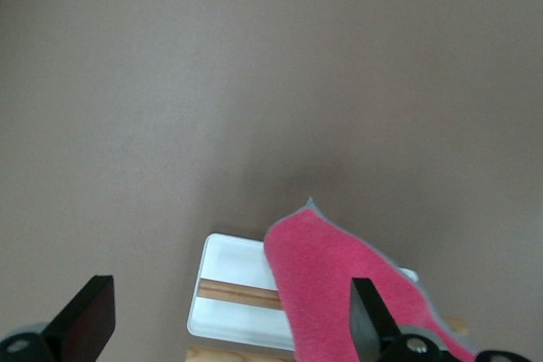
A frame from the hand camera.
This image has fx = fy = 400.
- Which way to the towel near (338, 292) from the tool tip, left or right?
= right
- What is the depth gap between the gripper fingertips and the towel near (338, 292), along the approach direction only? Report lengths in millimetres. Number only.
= 126
